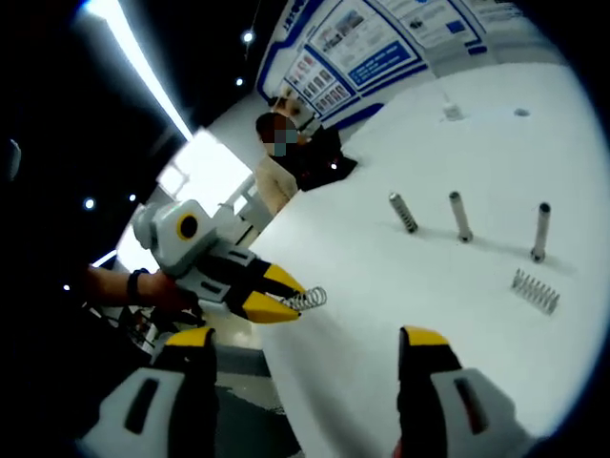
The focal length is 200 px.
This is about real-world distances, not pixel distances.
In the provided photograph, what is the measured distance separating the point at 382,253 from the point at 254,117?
4.781 m

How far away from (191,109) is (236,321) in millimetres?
3931

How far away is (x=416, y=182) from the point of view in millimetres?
277

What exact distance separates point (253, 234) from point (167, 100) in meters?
3.039

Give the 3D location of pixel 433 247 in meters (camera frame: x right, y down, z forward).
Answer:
(0.135, 0.012, 0.186)

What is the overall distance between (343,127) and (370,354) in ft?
11.950

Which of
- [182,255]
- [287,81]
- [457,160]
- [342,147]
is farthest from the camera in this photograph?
[287,81]

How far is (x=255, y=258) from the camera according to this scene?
0.204 metres

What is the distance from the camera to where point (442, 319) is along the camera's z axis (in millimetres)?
131

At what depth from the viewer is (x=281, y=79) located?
113.98 inches

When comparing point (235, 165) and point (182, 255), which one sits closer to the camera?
point (182, 255)

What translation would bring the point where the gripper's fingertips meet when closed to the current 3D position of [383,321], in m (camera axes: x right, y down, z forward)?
(0.070, 0.022, 0.049)

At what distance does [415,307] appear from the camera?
0.524ft

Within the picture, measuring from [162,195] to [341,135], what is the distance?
4.032 m

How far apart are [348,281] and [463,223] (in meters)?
0.157

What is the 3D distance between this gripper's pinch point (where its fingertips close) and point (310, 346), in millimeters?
114

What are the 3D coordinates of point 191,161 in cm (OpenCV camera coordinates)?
(-255.6, -162.5, 359.5)

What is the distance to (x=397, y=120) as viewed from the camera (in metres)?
0.520

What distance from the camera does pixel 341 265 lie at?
0.921ft

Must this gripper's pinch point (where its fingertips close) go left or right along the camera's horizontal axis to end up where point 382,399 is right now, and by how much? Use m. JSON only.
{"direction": "right", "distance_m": 0.058}

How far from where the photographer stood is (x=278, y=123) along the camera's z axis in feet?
2.866

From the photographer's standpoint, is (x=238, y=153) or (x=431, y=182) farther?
(x=238, y=153)

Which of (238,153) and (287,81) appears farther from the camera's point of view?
(238,153)

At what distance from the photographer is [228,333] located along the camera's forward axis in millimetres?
2059

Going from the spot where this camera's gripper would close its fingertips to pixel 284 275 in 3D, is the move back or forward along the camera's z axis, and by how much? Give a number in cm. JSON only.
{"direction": "forward", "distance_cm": 6.2}

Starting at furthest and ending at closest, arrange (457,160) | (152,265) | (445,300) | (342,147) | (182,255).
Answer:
(152,265), (342,147), (457,160), (182,255), (445,300)

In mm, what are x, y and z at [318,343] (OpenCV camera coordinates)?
(12, 126, 210)
